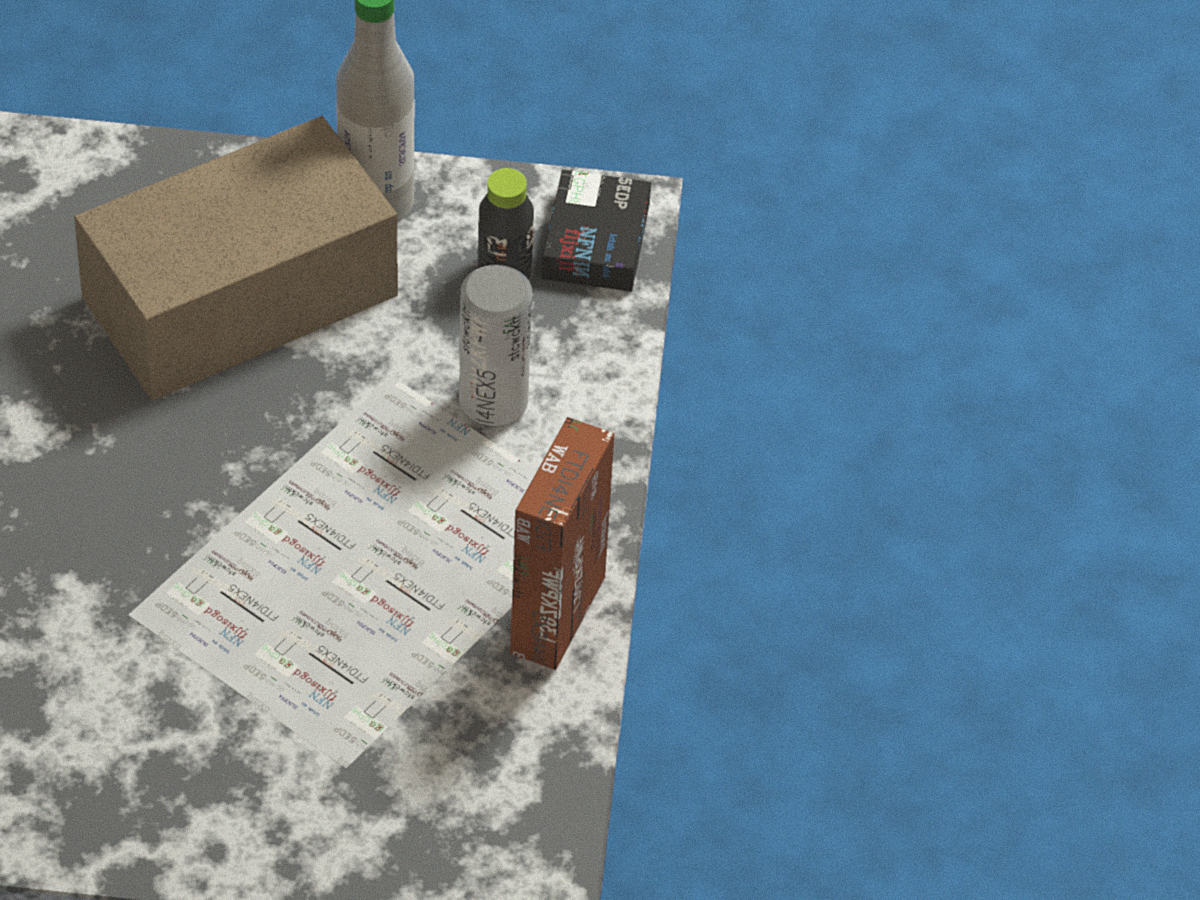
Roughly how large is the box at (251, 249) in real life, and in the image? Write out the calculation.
Real size ≈ 24.0 cm
Edge pixels: (95, 316), (381, 194)
Size in the image = √((381 − 95)² + (316 − 194)²) = 311 px
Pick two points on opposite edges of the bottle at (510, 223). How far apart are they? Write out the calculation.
Real size ≈ 4.2 cm
Edge pixels: (478, 222), (533, 224)
Size in the image = √((533 − 478)² + (224 − 222)²) = 55 px
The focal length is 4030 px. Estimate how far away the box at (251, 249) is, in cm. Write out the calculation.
Distance = focal length × real size / size in the image = 4030 × 24.0 / 311 = 311.0 cm
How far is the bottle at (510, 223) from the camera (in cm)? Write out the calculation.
Distance = focal length × real size / size in the image = 4030 × 4.2 / 55 = 307.7 cm
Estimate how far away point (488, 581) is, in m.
2.98
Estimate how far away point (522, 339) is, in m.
3.00
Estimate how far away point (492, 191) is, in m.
3.09
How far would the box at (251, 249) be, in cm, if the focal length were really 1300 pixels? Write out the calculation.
Distance = focal length × real size / size in the image = 1300 × 24.0 / 311 = 100.3 cm
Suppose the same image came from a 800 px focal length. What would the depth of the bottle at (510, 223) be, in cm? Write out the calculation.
Distance = focal length × real size / size in the image = 800 × 4.2 / 55 = 61.1 cm
